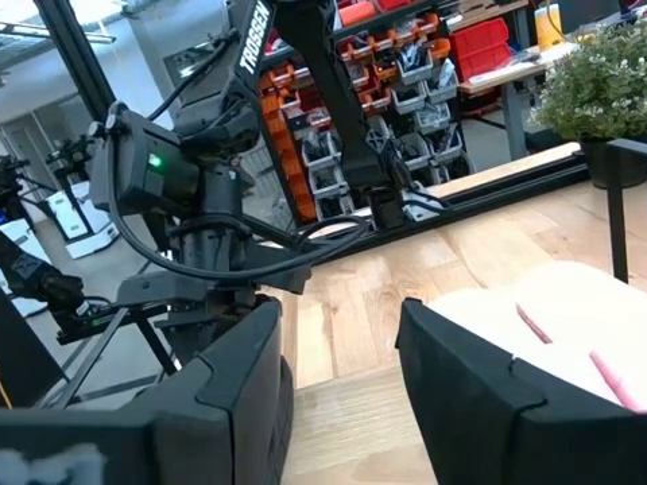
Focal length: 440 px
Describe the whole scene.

A black robot arm stands beside a light wooden work surface, with dark gripper fingers in the foreground. A potted plant and a pale object with pink marks are on the right. Behind them are a rack of orange and grey bins, a red container and more robotic equipment in a bright workshop.

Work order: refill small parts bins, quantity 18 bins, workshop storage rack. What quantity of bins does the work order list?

18 bins

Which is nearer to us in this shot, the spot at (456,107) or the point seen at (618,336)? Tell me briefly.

Pretty sure it's the point seen at (618,336).

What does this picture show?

A gripper's view of a wooden work surface with a black robot arm, a leafy potted plant and a rack of storage bins in the background.

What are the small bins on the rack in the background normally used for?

Storing and sorting small parts

